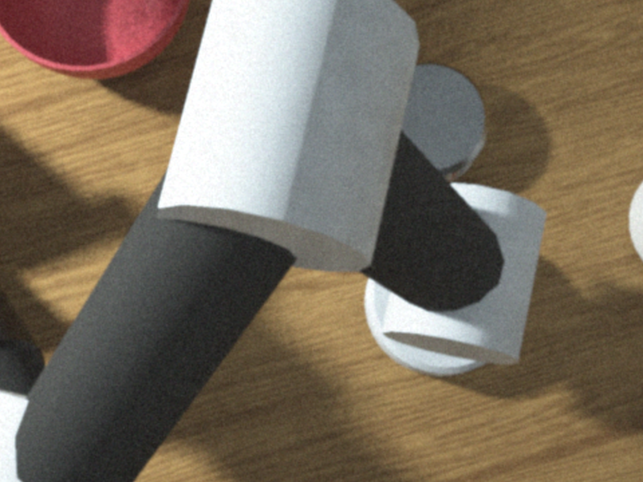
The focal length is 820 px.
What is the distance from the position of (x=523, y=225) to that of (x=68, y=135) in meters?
0.35

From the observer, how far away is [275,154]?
0.868 ft

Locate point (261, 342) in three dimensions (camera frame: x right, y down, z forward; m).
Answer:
(-0.043, 0.072, 0.580)

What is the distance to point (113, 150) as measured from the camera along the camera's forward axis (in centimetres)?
61.1

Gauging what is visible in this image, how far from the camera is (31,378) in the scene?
1.281 feet

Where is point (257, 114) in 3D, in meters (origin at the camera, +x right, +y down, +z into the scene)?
(-0.021, -0.041, 0.267)

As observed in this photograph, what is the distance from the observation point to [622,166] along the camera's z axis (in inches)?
23.99

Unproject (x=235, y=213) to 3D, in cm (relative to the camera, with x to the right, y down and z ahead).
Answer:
(-2.8, -0.9, 26.5)

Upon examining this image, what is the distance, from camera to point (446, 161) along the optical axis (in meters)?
0.57

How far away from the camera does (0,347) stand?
39.8 cm

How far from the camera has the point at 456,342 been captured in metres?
0.44

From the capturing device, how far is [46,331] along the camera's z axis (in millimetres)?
581

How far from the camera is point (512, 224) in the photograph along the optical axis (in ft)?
1.49
